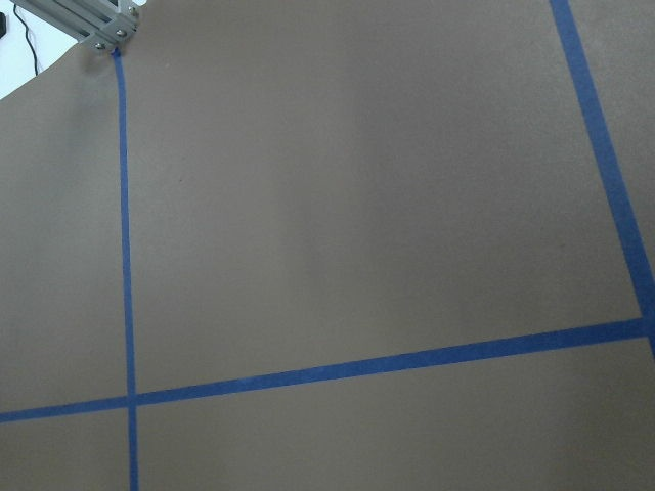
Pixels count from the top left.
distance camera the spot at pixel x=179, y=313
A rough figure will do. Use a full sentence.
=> Relative to the camera, the spot at pixel x=179, y=313 sits at a depth of 41 centimetres.
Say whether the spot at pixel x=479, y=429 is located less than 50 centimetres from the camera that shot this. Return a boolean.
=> True
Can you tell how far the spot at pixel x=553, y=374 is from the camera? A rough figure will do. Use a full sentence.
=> The z-distance from the camera to the spot at pixel x=553, y=374 is 27 centimetres.
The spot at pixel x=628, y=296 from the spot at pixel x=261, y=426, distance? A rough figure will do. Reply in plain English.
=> Straight-line distance, the spot at pixel x=628, y=296 to the spot at pixel x=261, y=426: 26 centimetres.
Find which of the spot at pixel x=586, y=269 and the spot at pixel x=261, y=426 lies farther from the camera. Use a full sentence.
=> Of the spot at pixel x=586, y=269 and the spot at pixel x=261, y=426, the more remote from the camera is the spot at pixel x=261, y=426.
